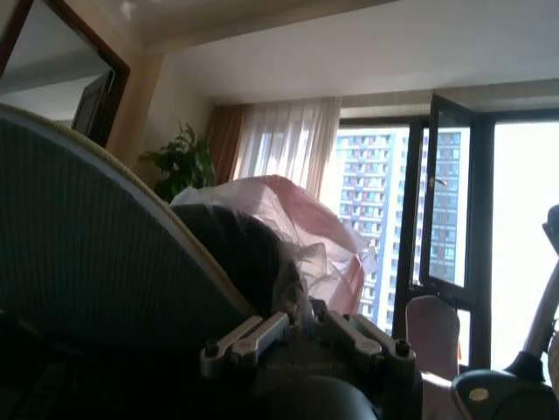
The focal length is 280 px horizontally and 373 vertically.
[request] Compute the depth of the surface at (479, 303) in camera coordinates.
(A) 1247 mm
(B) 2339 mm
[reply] B
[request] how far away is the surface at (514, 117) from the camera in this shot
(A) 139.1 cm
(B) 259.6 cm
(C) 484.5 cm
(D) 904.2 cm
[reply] B
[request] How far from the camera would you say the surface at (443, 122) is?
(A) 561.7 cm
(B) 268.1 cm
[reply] B
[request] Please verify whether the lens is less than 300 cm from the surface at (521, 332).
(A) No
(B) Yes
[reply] B
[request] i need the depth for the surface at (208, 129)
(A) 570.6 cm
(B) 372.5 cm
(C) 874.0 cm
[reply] B
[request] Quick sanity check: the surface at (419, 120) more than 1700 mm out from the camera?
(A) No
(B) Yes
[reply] B
